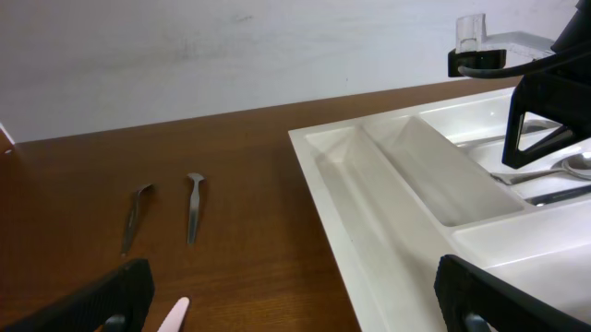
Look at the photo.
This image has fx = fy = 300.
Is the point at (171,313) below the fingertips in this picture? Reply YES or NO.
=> YES.
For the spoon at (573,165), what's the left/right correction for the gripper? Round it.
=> Roughly 0.33 metres to the right.
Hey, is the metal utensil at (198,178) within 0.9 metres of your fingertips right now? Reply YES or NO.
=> YES
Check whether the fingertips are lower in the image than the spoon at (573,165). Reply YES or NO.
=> YES.
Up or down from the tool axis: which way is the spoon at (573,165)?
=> For pointing at the spoon at (573,165), the required vertical shift in gripper coordinates is down.
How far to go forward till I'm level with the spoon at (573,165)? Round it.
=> The spoon at (573,165): 0.24 metres.
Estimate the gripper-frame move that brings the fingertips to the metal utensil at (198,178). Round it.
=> Move the gripper 0.14 metres to the left, 0.13 metres down and 0.30 metres forward.
